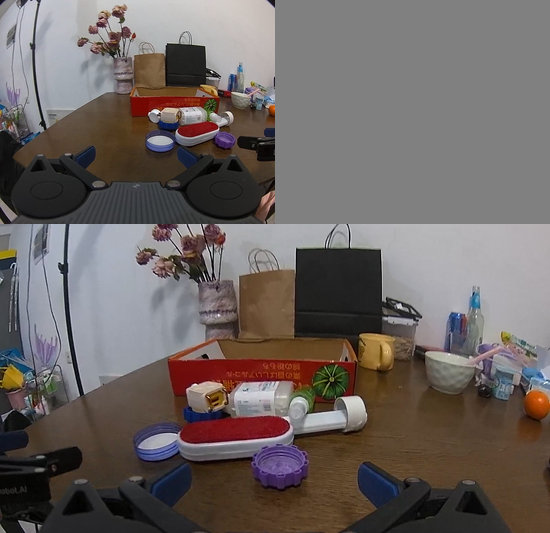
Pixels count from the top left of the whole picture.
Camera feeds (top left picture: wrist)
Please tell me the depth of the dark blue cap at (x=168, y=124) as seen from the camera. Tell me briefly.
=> Estimated at 319 millimeters.
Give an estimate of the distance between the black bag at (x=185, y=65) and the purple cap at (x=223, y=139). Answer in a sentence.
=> They're about 579 millimeters apart.
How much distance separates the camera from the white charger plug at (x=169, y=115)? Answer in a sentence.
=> It's roughly 321 millimeters from the lens.
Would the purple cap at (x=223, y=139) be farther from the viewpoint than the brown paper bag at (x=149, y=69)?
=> no
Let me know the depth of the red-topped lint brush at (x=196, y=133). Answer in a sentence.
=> The camera is 257 millimeters from the red-topped lint brush at (x=196, y=133).
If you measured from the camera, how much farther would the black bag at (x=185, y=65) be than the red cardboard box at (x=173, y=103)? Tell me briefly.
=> by 283 millimeters
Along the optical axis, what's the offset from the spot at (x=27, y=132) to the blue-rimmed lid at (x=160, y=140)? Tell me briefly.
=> -985 millimeters.
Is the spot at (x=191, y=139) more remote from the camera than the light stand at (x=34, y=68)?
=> no
